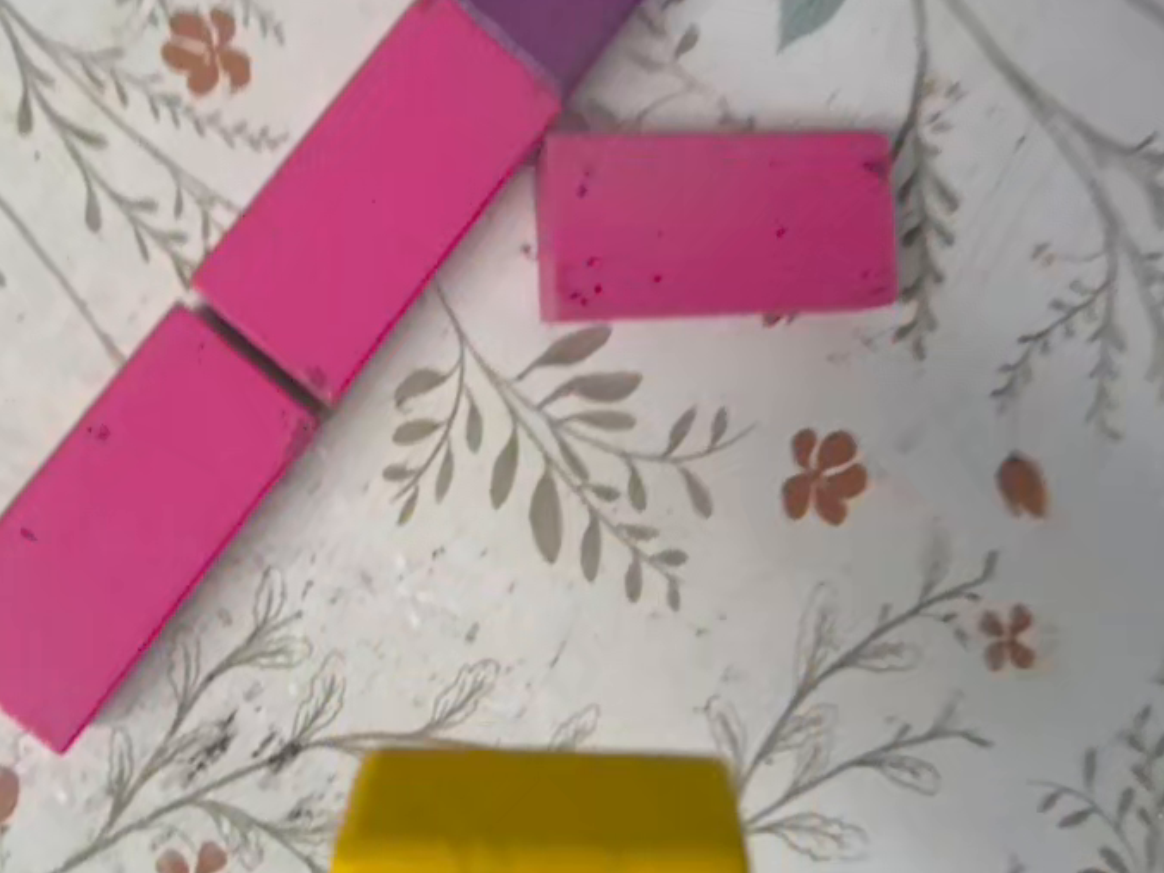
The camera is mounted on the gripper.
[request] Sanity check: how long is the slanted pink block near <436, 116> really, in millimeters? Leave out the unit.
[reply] 61
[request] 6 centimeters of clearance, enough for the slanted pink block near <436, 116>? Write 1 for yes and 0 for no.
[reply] 1
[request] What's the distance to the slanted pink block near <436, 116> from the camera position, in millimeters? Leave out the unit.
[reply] 189
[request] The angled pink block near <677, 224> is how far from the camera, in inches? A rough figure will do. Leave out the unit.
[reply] 8
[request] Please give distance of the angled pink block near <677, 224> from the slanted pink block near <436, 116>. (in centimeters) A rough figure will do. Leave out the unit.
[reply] 4
